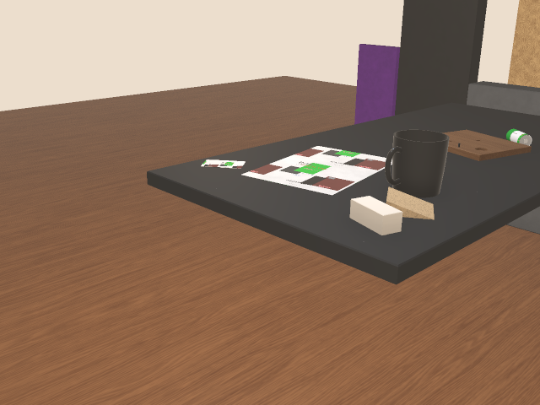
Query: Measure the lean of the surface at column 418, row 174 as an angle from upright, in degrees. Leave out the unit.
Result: 4
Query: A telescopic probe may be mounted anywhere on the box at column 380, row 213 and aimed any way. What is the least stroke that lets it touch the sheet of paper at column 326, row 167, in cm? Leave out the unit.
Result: 11.0
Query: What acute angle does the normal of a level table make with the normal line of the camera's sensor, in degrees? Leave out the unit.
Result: 70
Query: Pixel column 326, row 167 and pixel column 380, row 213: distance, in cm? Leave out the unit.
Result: 36.4
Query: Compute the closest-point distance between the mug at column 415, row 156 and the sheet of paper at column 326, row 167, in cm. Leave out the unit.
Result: 6.7
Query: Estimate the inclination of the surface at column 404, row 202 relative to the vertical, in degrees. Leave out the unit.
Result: 73
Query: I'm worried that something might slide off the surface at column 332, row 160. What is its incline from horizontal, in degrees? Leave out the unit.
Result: 0
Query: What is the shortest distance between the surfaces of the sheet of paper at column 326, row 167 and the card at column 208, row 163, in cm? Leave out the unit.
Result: 2.7
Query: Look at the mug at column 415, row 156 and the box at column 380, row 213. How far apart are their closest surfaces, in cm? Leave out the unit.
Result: 9.8
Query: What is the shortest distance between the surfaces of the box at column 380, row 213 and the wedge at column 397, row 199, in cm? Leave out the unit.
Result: 2.3
